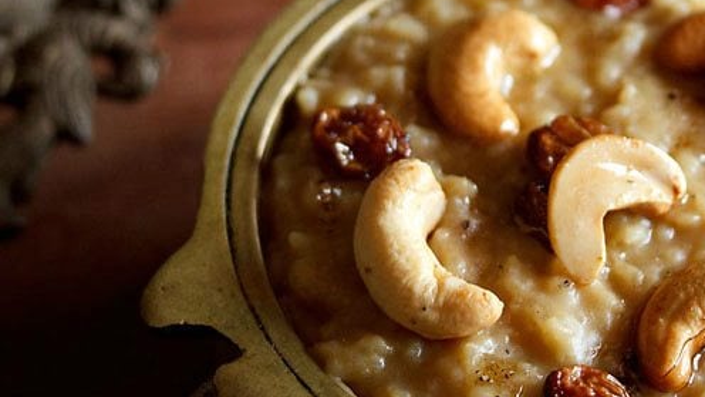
How wide is the cashew nut near (412, 258), for grasping purposes? Measure in centimetres.
1.4
Camera-to-cashew nut near (412, 258) range? Measure in centimetres.
33.3
